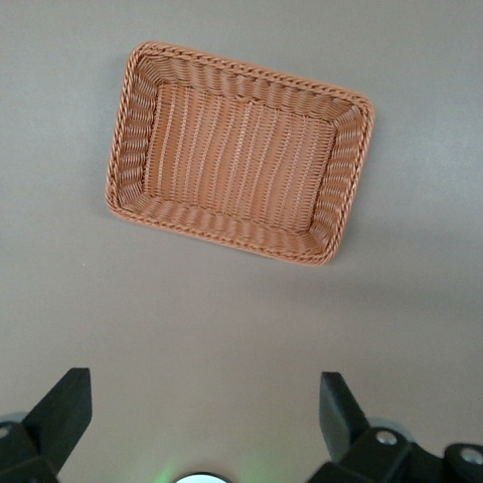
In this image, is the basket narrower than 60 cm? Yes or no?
Yes.
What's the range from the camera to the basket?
59.8 cm.
